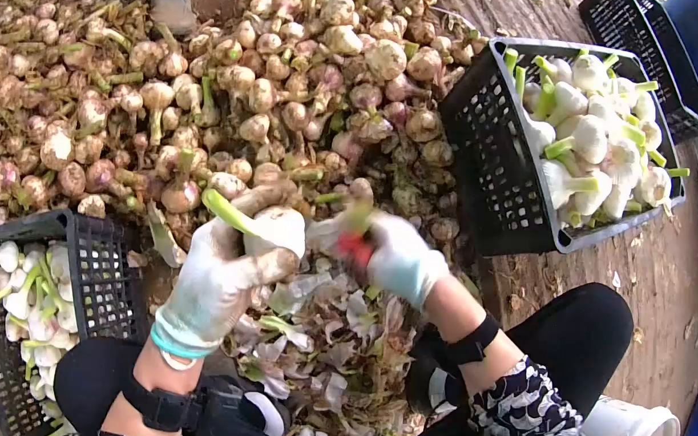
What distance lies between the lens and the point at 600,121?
355 mm

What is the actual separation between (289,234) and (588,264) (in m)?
0.667

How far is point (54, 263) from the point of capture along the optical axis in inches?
17.28

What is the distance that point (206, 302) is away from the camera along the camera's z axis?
22.6cm

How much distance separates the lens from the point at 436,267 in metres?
0.339

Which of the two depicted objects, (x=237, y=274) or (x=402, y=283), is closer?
(x=237, y=274)

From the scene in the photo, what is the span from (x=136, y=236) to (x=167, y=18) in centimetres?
44.7

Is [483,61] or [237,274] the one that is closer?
[237,274]

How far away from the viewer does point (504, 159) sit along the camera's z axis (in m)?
0.481

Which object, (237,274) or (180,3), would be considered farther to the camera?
(180,3)

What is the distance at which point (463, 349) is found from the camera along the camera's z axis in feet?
1.039

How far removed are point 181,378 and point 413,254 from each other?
0.778ft

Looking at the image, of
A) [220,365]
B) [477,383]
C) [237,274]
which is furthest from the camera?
[220,365]

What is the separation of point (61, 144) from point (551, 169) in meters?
0.727

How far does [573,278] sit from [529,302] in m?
0.127

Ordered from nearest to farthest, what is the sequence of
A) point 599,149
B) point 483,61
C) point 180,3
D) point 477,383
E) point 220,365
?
1. point 477,383
2. point 599,149
3. point 483,61
4. point 220,365
5. point 180,3

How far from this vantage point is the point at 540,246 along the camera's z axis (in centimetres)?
42.5

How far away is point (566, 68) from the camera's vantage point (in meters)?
0.437

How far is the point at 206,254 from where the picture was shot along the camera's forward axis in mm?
244

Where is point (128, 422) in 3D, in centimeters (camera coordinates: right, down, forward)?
(-17.2, 16.6, 20.7)

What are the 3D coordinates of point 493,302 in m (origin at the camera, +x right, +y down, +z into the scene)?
(0.281, 0.151, 0.618)

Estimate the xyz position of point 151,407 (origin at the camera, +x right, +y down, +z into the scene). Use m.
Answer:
(-0.150, 0.149, 0.214)

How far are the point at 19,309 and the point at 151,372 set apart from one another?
43.5 centimetres
